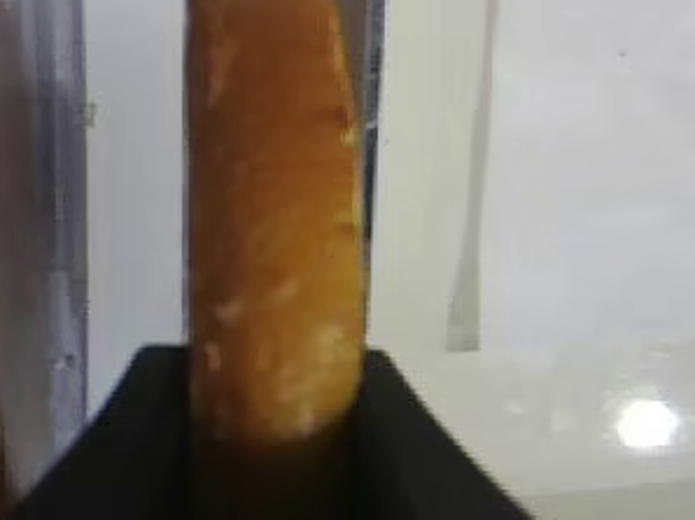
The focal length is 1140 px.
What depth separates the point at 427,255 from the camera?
255mm

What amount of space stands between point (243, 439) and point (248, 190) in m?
0.022

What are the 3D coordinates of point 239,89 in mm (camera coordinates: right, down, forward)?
(-10, -16, 105)

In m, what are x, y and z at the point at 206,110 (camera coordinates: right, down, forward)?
(-0.013, -0.014, 0.105)

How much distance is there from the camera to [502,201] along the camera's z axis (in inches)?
10.06

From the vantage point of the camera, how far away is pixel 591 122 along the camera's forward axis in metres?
0.254

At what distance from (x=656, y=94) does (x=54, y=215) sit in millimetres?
133

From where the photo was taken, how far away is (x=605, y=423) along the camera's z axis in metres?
0.284

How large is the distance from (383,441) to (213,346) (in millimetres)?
17

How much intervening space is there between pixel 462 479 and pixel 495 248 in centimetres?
17.1

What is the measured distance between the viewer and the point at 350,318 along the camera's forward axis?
0.102 metres

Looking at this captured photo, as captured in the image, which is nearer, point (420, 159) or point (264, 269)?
point (264, 269)

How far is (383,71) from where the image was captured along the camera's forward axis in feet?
0.773

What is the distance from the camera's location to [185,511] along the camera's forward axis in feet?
0.336

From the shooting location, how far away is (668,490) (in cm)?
29.4

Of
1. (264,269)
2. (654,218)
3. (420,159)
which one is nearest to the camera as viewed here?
(264,269)

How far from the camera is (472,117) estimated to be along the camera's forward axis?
24.6cm

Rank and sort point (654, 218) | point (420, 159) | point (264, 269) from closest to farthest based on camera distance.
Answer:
point (264, 269), point (420, 159), point (654, 218)

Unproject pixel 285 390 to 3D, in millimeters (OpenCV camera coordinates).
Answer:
(-5, 11, 99)

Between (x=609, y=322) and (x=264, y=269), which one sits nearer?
(x=264, y=269)

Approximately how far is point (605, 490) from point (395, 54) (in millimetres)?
124

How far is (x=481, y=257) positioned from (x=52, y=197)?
0.096m
